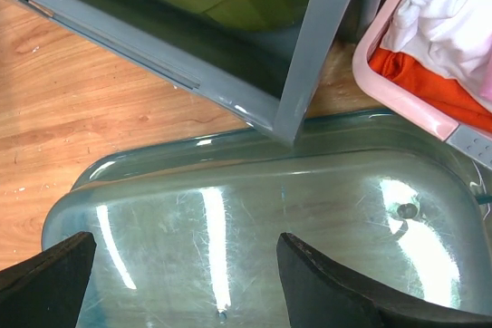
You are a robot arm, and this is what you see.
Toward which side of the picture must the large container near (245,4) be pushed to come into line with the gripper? left
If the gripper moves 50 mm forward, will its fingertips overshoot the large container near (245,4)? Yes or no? No
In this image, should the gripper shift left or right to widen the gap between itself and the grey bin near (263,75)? left
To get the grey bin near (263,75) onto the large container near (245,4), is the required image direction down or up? up
